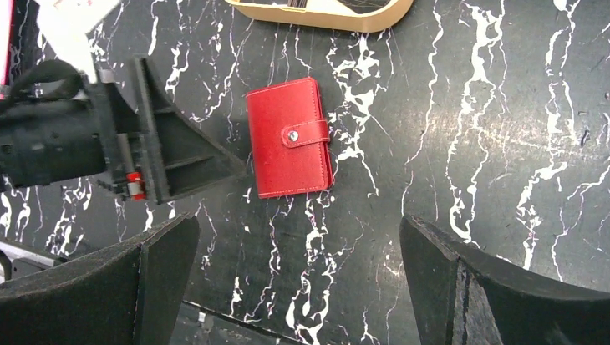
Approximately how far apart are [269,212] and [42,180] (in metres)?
0.190

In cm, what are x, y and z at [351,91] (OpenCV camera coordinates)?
(4.4, -7.6, 34.0)

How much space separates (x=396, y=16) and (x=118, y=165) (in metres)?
0.251

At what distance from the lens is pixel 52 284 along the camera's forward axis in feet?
0.249

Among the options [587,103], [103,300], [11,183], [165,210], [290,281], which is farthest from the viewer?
[165,210]

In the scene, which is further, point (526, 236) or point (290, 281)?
point (290, 281)

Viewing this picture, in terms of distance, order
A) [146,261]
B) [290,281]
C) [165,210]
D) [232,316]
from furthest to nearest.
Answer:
[165,210] → [232,316] → [290,281] → [146,261]

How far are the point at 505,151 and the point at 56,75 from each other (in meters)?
0.338

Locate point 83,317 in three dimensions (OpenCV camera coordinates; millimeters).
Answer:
(-46, 30, 76)

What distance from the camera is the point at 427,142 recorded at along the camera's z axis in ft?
1.029

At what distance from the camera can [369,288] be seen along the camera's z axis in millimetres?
329

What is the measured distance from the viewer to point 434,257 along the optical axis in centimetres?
10.6

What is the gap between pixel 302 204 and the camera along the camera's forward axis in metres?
0.355

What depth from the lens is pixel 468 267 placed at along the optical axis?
0.086 metres

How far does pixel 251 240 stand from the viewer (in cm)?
37.6

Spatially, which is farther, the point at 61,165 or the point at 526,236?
the point at 526,236

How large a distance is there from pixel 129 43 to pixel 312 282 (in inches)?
14.03

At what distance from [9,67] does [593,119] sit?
0.684 meters

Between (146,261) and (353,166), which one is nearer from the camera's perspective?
(146,261)

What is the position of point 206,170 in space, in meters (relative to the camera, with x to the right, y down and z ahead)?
(-0.077, -0.001, 0.287)

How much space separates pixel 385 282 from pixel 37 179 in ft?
0.922

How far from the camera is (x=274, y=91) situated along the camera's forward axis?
34.5 cm

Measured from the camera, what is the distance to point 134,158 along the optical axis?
0.266 m
